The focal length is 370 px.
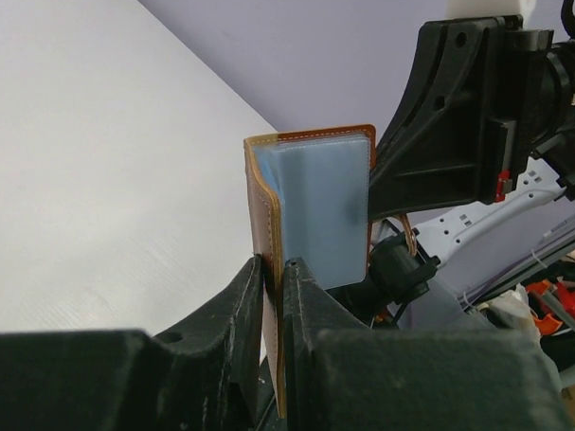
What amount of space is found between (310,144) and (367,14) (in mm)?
610

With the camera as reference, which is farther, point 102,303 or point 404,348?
point 102,303

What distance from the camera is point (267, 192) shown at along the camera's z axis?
0.420 feet

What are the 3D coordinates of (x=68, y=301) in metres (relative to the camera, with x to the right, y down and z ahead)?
(-0.199, 0.078, 0.337)

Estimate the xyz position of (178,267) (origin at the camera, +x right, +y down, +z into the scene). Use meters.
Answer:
(-0.126, 0.061, 0.433)

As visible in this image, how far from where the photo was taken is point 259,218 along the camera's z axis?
142 mm

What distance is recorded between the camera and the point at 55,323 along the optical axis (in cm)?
31.9

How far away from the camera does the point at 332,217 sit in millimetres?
212

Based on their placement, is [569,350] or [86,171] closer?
[86,171]

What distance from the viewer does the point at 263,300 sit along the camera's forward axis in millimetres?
138

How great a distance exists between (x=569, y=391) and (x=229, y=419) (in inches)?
119.25

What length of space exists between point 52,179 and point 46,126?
0.086 m

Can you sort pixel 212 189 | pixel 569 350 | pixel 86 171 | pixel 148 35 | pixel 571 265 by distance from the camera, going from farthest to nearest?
pixel 569 350
pixel 571 265
pixel 148 35
pixel 212 189
pixel 86 171

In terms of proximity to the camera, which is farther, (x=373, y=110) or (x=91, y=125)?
(x=373, y=110)

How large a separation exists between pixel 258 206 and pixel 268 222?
16 mm

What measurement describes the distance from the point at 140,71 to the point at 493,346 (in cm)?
71.6

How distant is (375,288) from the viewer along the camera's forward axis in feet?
1.735

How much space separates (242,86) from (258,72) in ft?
0.162

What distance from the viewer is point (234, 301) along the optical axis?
0.307ft

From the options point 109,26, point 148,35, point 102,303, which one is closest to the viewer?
point 102,303

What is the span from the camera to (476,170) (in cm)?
21.5

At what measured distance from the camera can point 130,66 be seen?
0.635 metres

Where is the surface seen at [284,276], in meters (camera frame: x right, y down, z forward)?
(-0.001, 0.019, 0.119)
